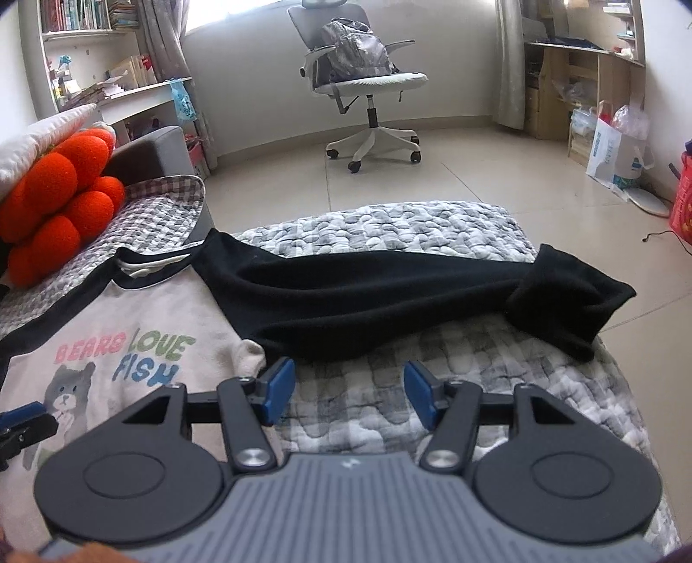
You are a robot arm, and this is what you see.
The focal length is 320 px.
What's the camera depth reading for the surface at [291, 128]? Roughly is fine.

1.9 metres

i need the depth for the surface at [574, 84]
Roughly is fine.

1.3 metres

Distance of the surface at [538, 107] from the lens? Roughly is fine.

1.6 metres

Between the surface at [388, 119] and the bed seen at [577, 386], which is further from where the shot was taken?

the surface at [388, 119]

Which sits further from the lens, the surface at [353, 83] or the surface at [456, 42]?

the surface at [456, 42]

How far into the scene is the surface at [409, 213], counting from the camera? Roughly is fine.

0.3 metres

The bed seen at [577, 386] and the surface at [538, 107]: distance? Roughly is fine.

2.1 metres

